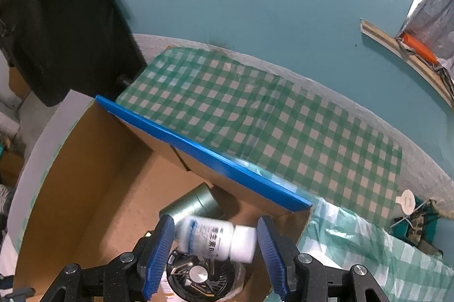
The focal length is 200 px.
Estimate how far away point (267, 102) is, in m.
0.637
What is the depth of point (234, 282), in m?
0.142
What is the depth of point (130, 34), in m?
0.815
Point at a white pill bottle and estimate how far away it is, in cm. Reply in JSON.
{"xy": [201, 237], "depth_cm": 9.8}
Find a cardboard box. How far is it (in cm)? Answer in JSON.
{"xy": [110, 179], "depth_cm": 25.1}
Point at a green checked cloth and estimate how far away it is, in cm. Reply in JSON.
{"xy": [243, 111], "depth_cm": 65.5}
